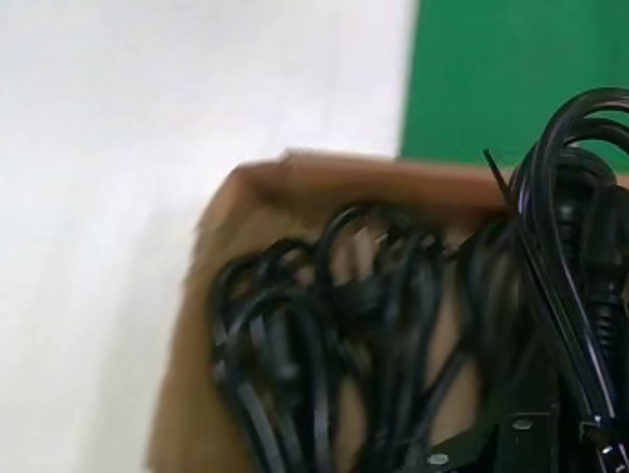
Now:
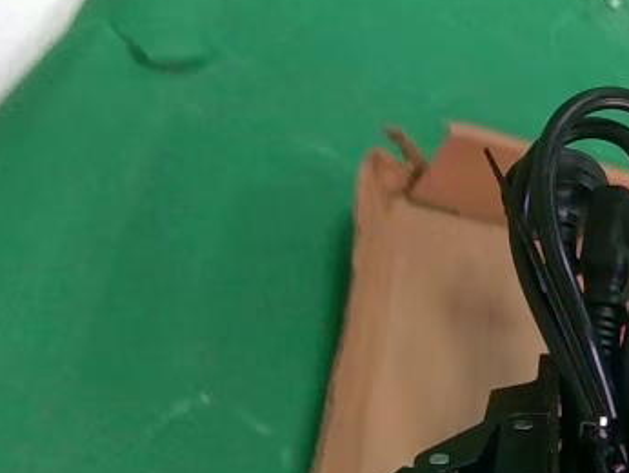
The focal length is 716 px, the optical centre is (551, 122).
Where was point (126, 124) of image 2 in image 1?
out of view
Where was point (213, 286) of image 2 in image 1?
out of view
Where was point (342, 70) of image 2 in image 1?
out of view
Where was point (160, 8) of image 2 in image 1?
out of view
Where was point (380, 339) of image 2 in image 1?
out of view
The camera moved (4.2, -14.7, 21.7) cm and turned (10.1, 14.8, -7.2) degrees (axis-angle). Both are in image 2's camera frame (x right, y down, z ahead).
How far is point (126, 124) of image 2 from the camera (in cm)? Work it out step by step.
In image 1: out of view, so can't triangulate
Depth by eye: about 27.8 cm
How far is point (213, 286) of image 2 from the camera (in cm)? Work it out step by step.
In image 1: out of view, so can't triangulate
Depth by eye: about 26.9 cm
